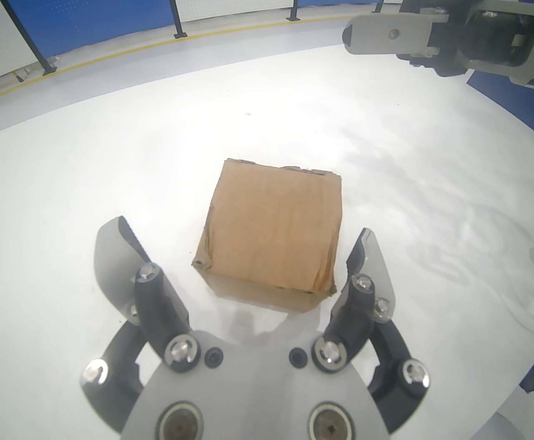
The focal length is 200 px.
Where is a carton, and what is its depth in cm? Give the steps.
Pixel: (275, 233)
Edge pixels: (205, 225), (336, 244)
Apparent span = sqrt((336 - 205)^2 + (244 - 225)^2) = 132 px
Real span ≈ 7.1 cm
Depth = focal length * real span / apparent span = 200 * 7.1 / 132 = 10.8 cm
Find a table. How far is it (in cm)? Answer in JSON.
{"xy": [125, 146], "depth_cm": 27.3}
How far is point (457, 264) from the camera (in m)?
0.186
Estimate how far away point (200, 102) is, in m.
0.329
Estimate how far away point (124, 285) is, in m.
0.080
